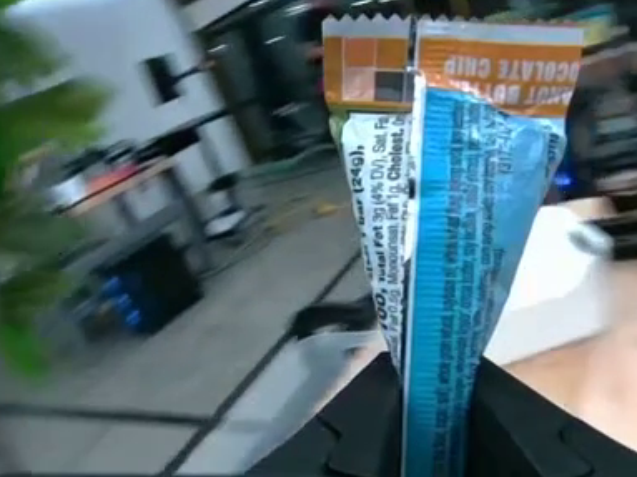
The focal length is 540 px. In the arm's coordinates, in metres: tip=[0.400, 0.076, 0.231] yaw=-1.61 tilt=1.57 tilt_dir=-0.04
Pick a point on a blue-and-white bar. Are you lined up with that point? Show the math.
Blue-and-white bar: at (453, 195)
Where the gripper would land if lowered vertically: (431, 376)
Error right in the image: about 0.013 m
Error up in the image: about -0.018 m (measured in the arm's xy plane; from this camera angle, the point appears above the landing spot)
Image right, in the arm's axes = (cos(yaw), sin(yaw)) = (cos(-1.61), sin(-1.61)) = (-0.039, -0.999)
Image up, in the arm's axes = (-sin(yaw), cos(yaw)) = (0.999, -0.039)
Move = error right * image right + error up * image up = 0.013 * (-0.039, -0.999) + (-0.018) * (0.999, -0.039) = (-0.018, -0.012) m
New position = tip + move = (0.400, 0.076) + (-0.018, -0.012) = (0.382, 0.064) m
Length of the move = sqrt((-0.018)^2 + (-0.012)^2) = 0.022 m
Lined up (within 0.02 m)? 0.022 >= 0.02, so no
